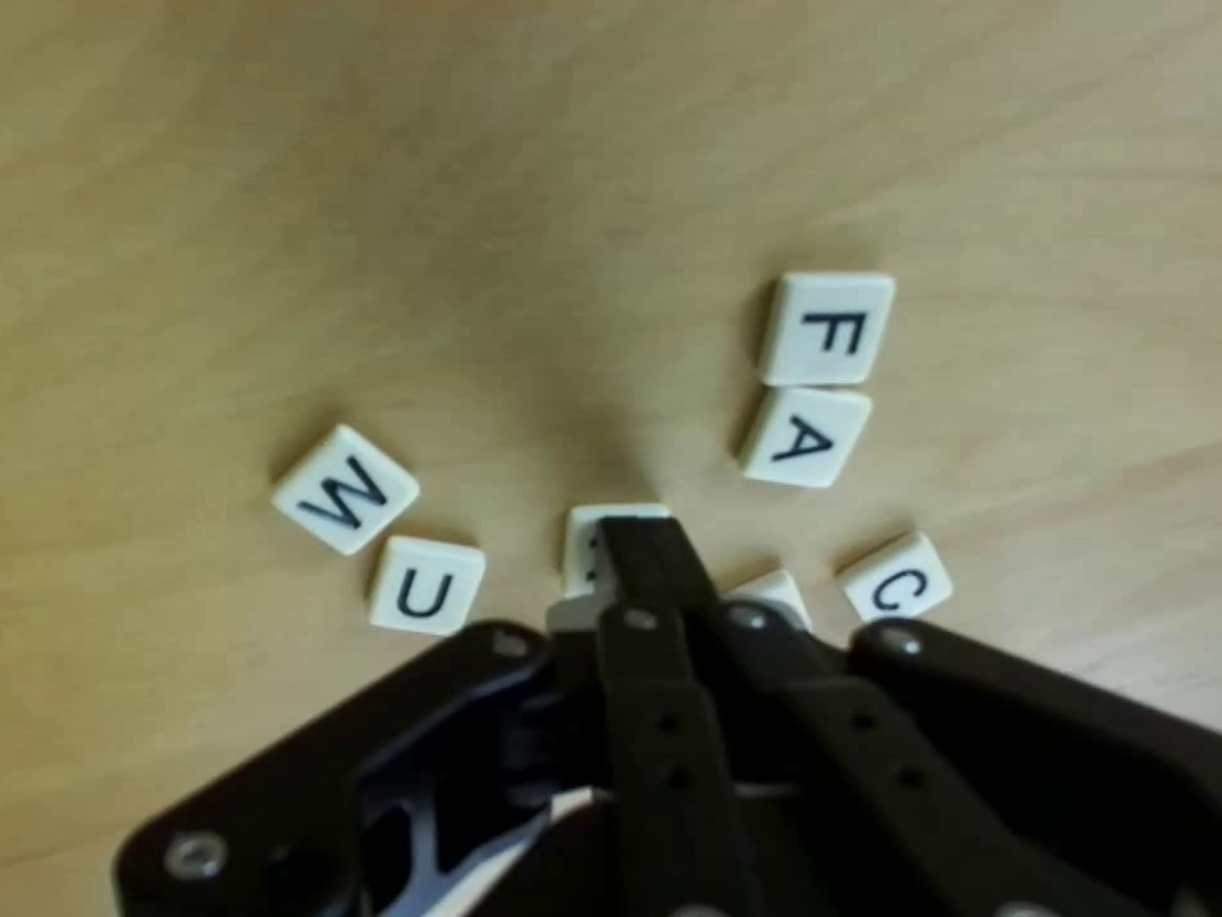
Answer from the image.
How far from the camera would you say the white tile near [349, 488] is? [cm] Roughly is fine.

15

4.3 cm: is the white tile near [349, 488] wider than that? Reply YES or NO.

NO

